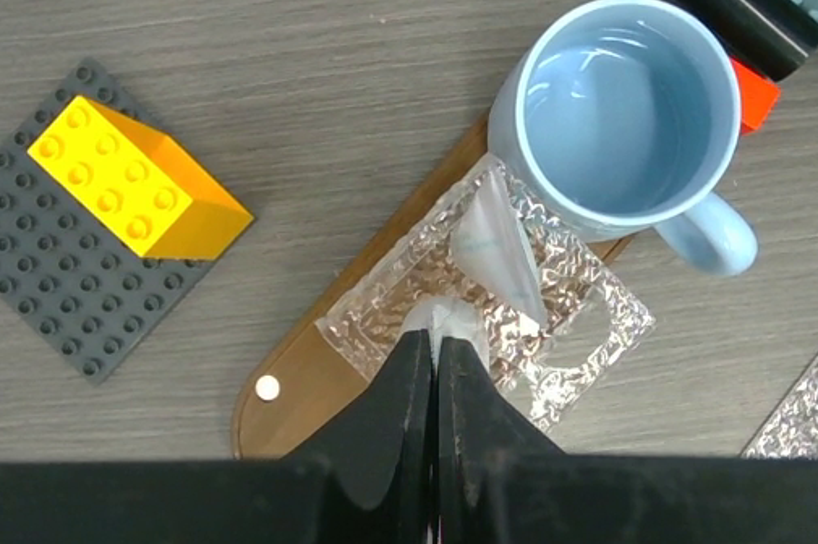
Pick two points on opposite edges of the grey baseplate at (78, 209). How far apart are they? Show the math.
Actual span: about 12.9 cm
Edges: (5, 139), (177, 303)
Apparent span = sqrt((177 - 5)^2 + (303 - 139)^2) = 238 px
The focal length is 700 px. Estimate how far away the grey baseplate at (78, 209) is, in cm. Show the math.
Distance from the camera = focal length * actual span / apparent span = 700 * 12.9 / 238 = 37.9 cm
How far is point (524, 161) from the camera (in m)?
0.28
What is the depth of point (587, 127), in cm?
36.0
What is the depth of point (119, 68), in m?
0.39
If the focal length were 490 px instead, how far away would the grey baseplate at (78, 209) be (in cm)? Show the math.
Distance from the camera = focal length * actual span / apparent span = 490 * 12.9 / 238 = 26.6 cm
